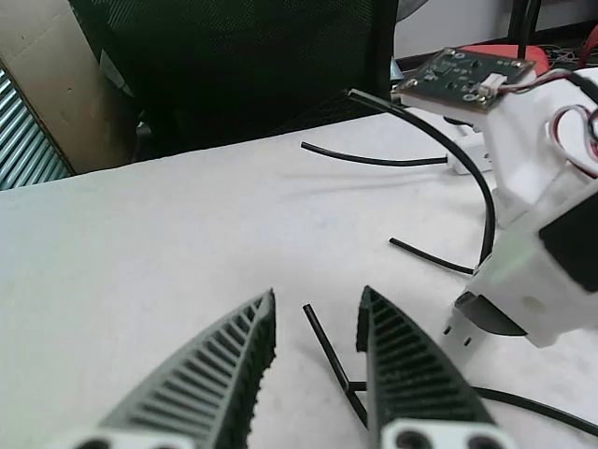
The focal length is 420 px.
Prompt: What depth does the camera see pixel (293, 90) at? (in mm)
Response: Estimated at 697 millimetres.

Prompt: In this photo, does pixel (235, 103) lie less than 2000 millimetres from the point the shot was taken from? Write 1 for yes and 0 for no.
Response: 1

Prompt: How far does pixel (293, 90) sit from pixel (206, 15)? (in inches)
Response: It's about 6.9 inches.

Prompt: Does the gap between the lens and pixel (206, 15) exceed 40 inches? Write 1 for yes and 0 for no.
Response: 0

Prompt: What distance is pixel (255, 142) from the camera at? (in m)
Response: Somewhere near 0.469 metres.

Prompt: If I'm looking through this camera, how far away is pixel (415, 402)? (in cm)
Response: I'd estimate 9.0 centimetres.

